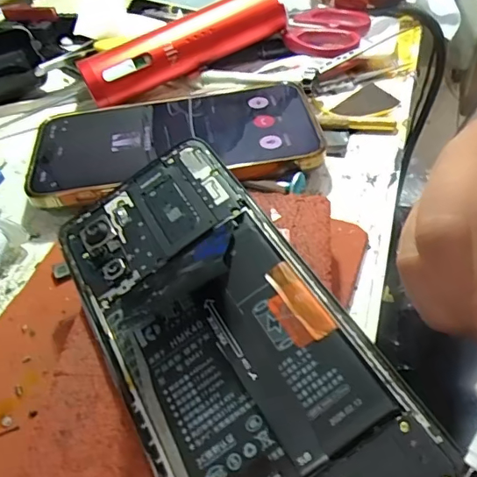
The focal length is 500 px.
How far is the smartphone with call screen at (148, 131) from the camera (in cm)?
28.7
